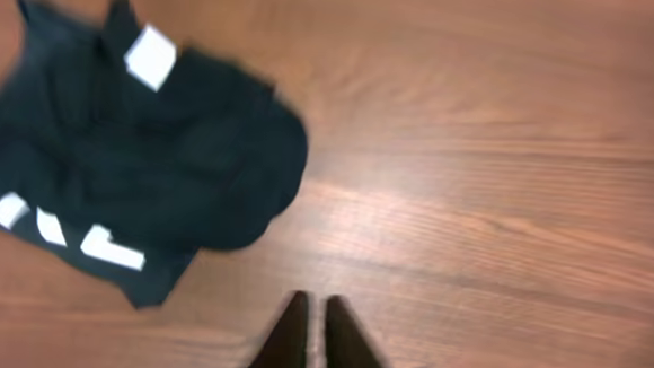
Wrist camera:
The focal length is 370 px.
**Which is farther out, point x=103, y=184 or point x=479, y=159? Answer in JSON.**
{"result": "point x=479, y=159"}

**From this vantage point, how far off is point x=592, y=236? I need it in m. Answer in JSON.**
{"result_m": 0.415}

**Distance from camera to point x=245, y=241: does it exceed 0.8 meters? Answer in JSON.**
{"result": false}

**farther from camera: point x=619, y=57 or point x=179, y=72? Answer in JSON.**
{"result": "point x=619, y=57"}

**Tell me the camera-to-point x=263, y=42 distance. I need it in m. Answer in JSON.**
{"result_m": 0.405}

